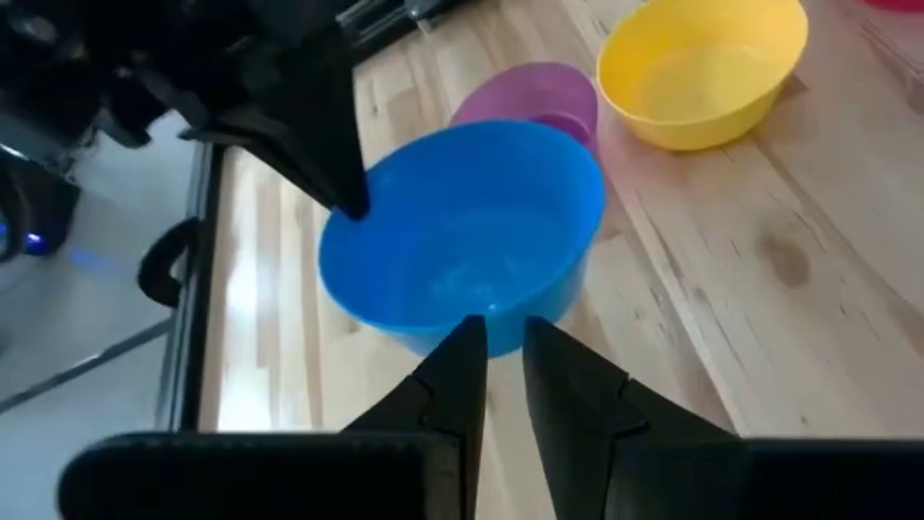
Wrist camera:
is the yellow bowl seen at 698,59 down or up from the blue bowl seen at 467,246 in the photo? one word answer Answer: up
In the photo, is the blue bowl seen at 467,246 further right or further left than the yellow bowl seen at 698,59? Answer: left
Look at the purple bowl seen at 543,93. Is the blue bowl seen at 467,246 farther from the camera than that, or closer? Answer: closer
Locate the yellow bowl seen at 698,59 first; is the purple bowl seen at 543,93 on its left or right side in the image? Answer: left
